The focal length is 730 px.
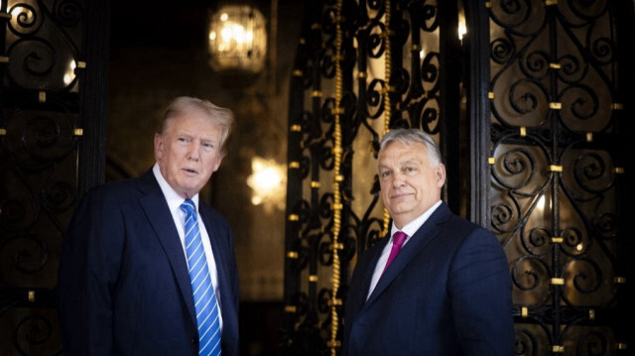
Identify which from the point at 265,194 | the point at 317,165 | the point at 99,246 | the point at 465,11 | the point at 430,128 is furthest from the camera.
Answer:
the point at 265,194

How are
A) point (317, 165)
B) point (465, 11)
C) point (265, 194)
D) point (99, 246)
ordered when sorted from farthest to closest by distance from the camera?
point (265, 194) → point (317, 165) → point (465, 11) → point (99, 246)

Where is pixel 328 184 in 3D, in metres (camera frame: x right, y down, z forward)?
(0.08, 0.05, 5.43)

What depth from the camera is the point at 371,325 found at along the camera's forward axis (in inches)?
100.0

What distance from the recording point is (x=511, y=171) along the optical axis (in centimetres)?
361

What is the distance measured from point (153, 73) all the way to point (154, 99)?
0.90 ft

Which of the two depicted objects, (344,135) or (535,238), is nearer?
(535,238)

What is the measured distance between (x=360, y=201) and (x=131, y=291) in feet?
8.51

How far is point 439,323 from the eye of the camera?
2424 millimetres

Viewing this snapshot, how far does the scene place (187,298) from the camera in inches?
102

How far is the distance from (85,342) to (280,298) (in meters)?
4.56

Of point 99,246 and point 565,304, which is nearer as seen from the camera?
point 99,246

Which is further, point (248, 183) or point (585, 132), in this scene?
point (248, 183)

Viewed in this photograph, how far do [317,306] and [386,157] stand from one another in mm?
2872

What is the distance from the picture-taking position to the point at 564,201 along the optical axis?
148 inches

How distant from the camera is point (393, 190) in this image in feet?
8.76

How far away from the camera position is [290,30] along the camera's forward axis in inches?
278

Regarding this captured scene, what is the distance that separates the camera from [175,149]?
108 inches

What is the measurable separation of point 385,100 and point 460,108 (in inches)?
28.7

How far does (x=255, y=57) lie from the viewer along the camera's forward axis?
23.3 feet

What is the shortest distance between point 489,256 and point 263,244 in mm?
4611

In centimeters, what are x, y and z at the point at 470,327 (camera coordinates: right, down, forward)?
(49, 48, 232)

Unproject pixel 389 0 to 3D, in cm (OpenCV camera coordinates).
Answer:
(44, -108, 446)
